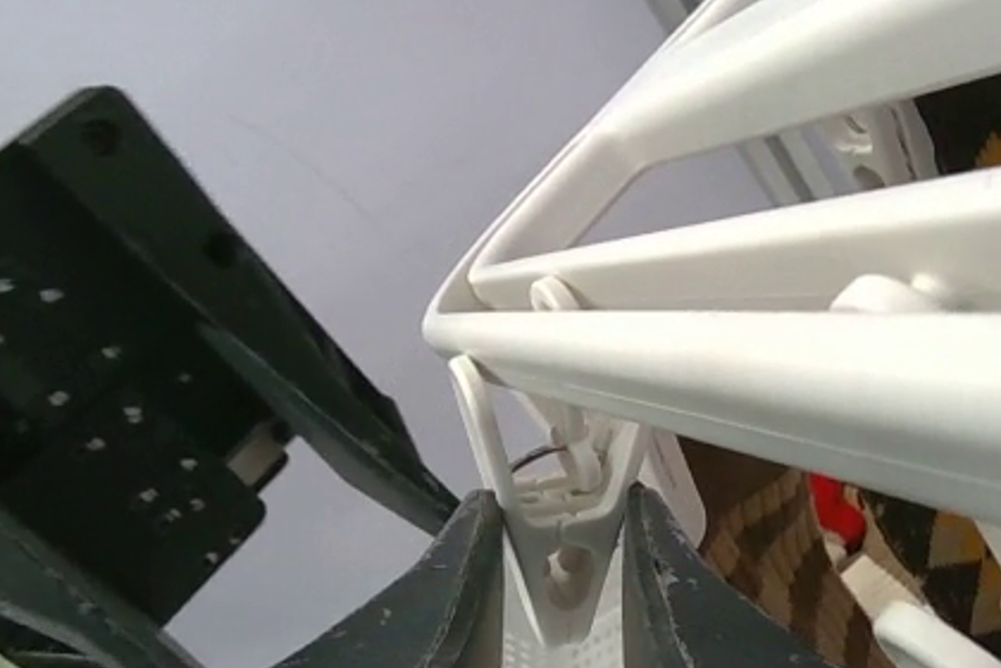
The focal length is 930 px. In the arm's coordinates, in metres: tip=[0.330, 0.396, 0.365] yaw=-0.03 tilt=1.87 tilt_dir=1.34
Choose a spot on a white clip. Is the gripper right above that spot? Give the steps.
White clip: at (561, 518)
Spot straight below the gripper: (571, 513)
Offset right in the image ~ -0.002 m
Offset up in the image ~ -0.001 m
Image right, in the arm's axes = (cos(yaw), sin(yaw)) = (cos(-0.03), sin(-0.03)) = (1.000, -0.030)
Image up, in the arm's axes = (-sin(yaw), cos(yaw)) = (0.030, 1.000)
Move = offset right * image right + offset up * image up = -0.002 * (1.000, -0.030) + (-0.001) * (0.030, 1.000) = (-0.002, -0.001) m
Goal = tip + move = (0.330, 0.396) + (-0.002, -0.001) = (0.328, 0.395) m
Distance to move = sqrt((-0.002)**2 + (-0.001)**2) = 0.002 m
Lined up (within 0.02 m)? 0.002 < 0.02, so yes
